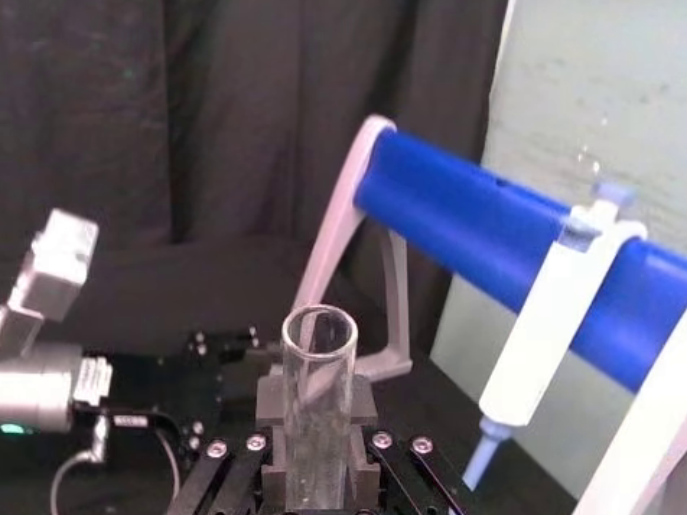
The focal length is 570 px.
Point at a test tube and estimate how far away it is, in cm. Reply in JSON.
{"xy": [318, 331], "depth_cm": 14.1}
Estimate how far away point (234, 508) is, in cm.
11.4
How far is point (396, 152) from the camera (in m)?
0.441
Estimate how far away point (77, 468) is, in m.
0.453
